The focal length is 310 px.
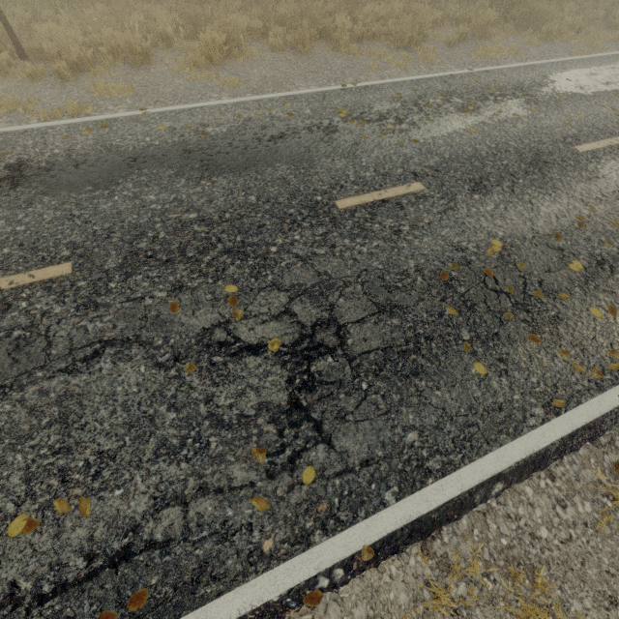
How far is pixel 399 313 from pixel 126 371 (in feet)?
9.82

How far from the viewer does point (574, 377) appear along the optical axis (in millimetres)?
3438

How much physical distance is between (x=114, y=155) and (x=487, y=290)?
19.2 ft

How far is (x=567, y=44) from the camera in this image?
9562 mm

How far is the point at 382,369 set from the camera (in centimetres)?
329

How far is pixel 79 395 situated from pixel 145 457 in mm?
908

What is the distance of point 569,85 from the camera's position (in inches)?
291

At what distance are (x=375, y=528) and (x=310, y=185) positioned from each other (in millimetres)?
4348

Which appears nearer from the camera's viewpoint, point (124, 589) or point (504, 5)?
point (124, 589)

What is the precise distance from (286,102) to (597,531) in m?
7.73

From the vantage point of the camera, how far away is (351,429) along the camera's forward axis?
2967 millimetres

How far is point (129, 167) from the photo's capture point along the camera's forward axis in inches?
186

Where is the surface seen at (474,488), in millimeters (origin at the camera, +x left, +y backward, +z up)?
(-1509, -2832, -1642)

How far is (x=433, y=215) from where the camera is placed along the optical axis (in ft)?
15.0

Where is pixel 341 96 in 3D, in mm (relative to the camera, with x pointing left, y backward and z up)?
(-680, -6500, 4479)

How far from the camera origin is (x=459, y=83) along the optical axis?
7.16 meters

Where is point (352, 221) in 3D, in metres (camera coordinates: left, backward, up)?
(-0.61, -4.37, 1.24)

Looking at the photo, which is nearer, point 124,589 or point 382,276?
point 124,589

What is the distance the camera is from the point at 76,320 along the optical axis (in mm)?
3303

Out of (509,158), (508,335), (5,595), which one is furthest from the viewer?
(509,158)

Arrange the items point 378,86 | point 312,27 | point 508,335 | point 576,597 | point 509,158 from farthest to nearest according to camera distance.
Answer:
point 312,27 → point 378,86 → point 509,158 → point 508,335 → point 576,597

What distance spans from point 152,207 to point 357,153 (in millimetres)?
3394

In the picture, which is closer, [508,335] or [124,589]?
[124,589]
